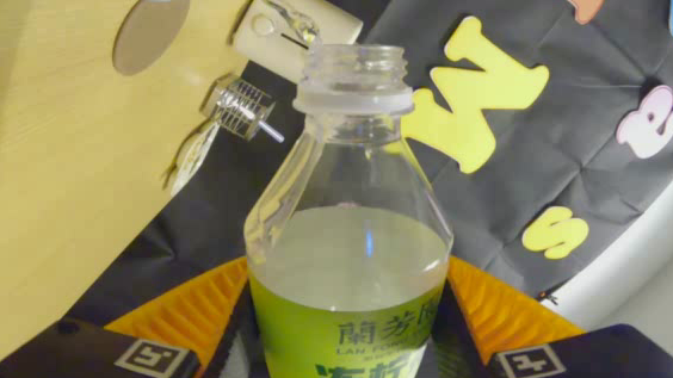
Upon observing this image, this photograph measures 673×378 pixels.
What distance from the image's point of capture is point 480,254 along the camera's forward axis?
3.678ft

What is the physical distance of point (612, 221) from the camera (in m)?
1.06

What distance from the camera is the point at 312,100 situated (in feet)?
0.32

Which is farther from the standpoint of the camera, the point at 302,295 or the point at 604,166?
the point at 604,166

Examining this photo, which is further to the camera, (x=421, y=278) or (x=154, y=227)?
(x=154, y=227)

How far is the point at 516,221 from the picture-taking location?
3.386 ft

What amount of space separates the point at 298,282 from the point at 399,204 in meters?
0.04

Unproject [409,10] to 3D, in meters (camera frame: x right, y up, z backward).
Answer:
(0.148, 0.405, -0.680)

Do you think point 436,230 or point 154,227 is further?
point 154,227

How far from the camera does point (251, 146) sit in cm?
90.8

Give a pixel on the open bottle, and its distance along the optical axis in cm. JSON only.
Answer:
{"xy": [350, 239], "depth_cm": 9.9}

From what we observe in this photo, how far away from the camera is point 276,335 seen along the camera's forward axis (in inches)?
4.50

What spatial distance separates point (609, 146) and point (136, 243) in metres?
1.39

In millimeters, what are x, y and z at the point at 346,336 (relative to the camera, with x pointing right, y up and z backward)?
(2, -49, -103)

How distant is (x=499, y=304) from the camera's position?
105 mm

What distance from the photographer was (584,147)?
884mm

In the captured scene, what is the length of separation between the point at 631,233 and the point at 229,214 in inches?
54.95

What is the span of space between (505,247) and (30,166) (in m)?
1.17
